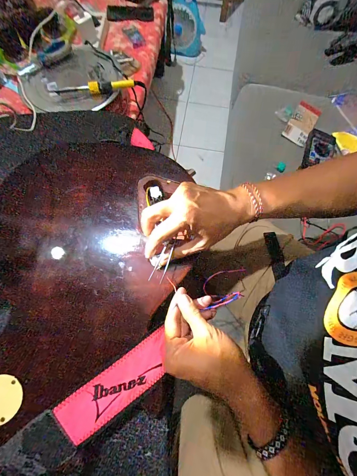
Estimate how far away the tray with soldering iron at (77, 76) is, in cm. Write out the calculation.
Edges: (22, 77), (122, 77)
True size parallel to the image plane ≈ 26.6 cm
Apparent size = 122 - 22 = 100 px
Focal length ≈ 240 px
Distance = focal length * true size / apparent size = 240 * 26.6 / 100 = 63.8 cm
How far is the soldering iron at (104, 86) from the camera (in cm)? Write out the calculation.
Edges: (50, 91), (144, 85)
True size parallel to the image plane ≈ 23.5 cm
Apparent size = sqrt((144 - 50)^2 + (91 - 85)^2) = 94 px
Distance = focal length * true size / apparent size = 240 * 23.5 / 94 = 60.0 cm
